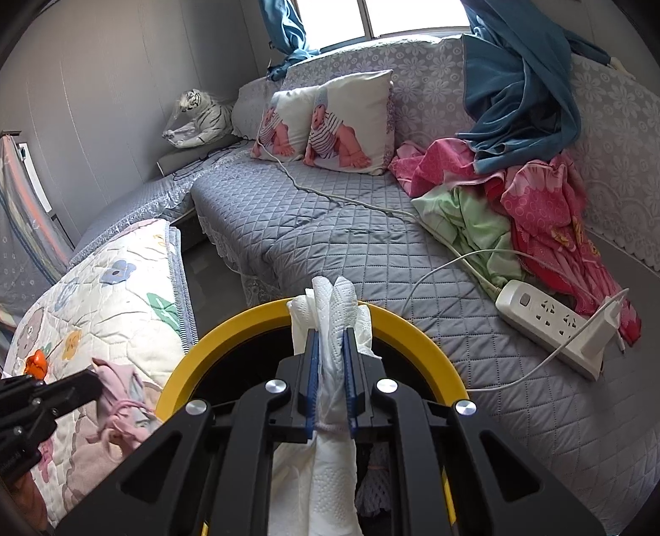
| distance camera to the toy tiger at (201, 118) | 165.1cm |
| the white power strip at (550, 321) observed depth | 24.4cm |
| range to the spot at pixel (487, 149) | 43.4cm |
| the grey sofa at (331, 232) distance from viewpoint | 51.1cm |
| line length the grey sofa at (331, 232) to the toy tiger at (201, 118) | 192.2cm |
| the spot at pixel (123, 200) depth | 150.7cm |
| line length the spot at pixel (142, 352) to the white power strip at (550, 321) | 52.1cm |
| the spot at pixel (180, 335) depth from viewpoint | 31.7cm |
